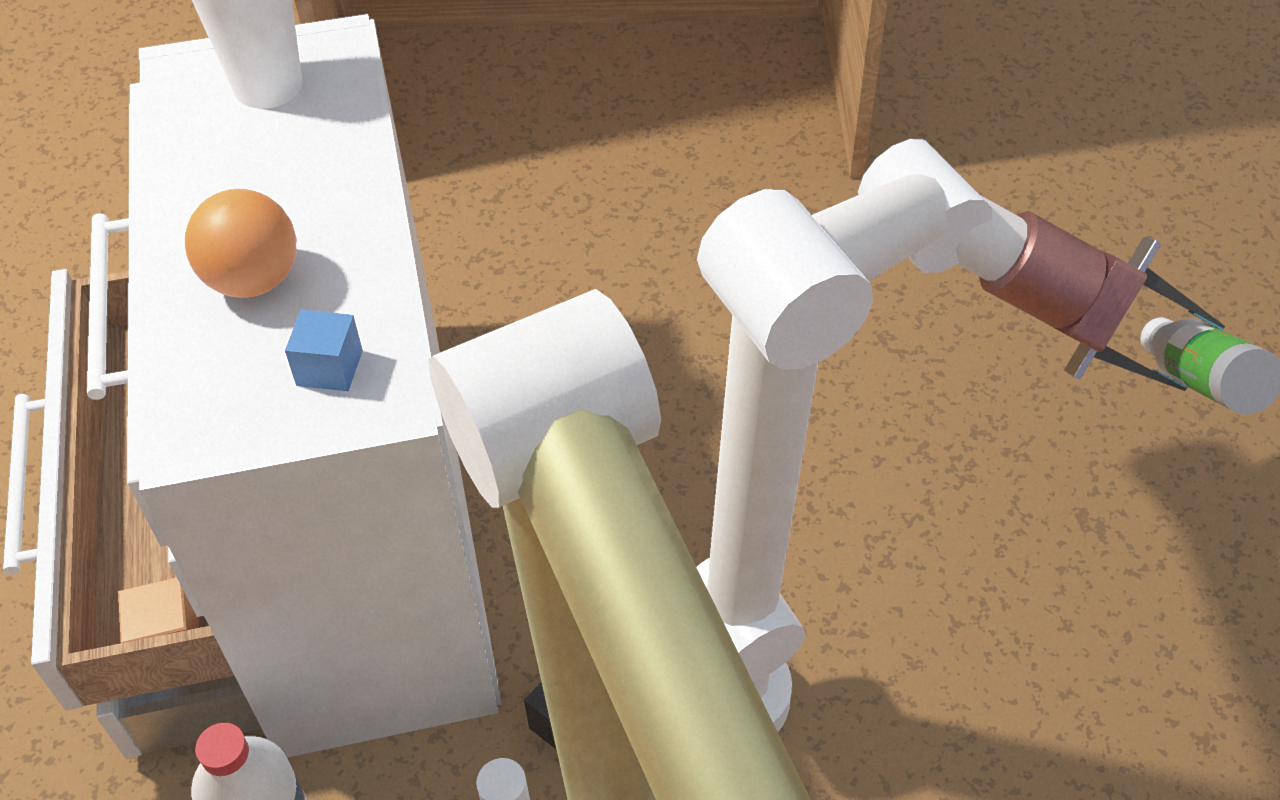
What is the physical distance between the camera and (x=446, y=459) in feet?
2.80

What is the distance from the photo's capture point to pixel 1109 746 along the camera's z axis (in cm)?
107.2

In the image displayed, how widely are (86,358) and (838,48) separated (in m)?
0.82

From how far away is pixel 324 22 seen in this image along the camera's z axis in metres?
1.07

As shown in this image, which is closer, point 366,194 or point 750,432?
point 750,432

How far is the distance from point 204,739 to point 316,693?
131mm

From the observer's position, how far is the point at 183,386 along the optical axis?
0.85 m

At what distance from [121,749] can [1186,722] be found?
0.80 m

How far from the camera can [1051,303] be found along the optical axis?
3.301ft

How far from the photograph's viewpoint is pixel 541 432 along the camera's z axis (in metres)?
0.57

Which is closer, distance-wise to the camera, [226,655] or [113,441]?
[226,655]

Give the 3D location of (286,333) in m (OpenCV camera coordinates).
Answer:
(-0.217, -0.041, 0.875)

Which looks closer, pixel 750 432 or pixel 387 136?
pixel 750 432

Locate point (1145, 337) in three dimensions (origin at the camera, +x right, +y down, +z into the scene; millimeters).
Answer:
(397, -49, 1120)

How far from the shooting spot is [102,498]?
1111 millimetres

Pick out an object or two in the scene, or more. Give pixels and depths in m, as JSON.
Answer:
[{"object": "ball", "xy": [240, 243], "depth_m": 0.846}]

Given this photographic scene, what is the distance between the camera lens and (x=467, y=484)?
1.24 meters

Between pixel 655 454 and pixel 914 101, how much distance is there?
0.55 m
